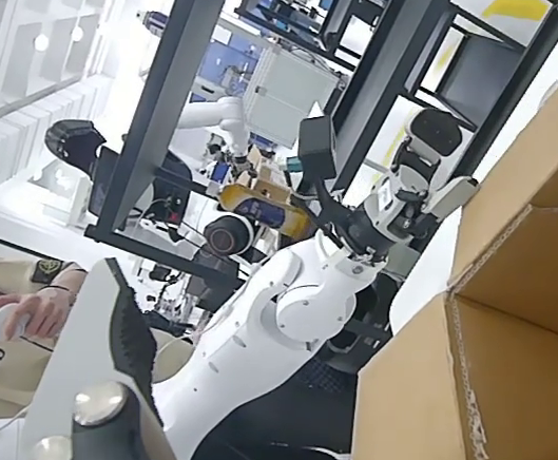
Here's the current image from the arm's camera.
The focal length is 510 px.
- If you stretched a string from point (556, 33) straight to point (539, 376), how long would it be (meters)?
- Approximately 0.984 m
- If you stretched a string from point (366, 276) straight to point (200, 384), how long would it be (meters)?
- Approximately 0.215 m
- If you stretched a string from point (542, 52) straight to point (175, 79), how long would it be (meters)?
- Approximately 0.787 m
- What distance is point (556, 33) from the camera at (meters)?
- Approximately 1.022 m
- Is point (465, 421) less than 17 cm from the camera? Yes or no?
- No
